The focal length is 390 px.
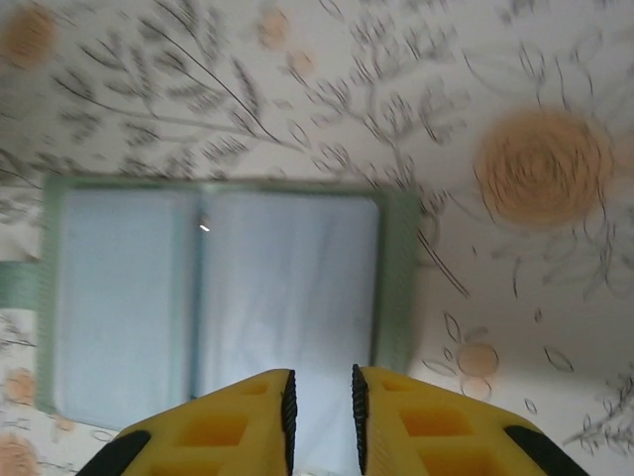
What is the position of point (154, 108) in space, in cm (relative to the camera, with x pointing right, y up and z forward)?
(-6.8, 5.3, 15.8)

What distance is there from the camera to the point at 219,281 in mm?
145

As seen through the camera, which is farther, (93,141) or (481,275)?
(93,141)

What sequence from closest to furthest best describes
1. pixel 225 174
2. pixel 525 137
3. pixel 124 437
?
pixel 124 437
pixel 525 137
pixel 225 174

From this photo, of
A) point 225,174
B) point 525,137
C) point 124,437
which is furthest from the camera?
point 225,174

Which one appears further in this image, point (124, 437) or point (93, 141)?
point (93, 141)

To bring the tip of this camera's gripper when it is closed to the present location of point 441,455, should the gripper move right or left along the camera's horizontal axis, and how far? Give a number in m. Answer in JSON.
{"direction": "right", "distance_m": 0.017}

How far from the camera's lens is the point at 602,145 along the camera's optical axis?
0.387ft

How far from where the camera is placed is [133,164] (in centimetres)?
16.1

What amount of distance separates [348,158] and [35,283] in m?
0.152

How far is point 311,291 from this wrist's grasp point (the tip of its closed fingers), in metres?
0.050

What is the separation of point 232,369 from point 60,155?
0.122m

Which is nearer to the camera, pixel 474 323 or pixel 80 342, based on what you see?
pixel 474 323

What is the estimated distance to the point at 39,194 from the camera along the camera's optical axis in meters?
0.174

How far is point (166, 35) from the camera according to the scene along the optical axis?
15.6cm

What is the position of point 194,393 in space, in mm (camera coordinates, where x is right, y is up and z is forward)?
(-48, -60, 149)

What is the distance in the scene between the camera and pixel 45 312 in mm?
173

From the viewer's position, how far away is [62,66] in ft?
0.557

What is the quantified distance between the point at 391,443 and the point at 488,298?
8.2 centimetres

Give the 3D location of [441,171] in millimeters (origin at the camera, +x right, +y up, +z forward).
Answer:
(41, 22, 130)

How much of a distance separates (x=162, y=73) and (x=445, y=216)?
0.410 ft

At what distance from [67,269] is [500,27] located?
192mm

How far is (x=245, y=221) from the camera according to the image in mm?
145

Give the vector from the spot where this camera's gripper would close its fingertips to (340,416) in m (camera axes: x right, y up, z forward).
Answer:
(0.006, -0.029, 0.046)

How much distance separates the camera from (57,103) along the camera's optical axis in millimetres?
171

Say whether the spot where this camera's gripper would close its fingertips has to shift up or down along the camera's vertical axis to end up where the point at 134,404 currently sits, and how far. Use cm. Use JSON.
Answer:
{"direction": "down", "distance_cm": 3.2}

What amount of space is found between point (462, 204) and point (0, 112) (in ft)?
0.684
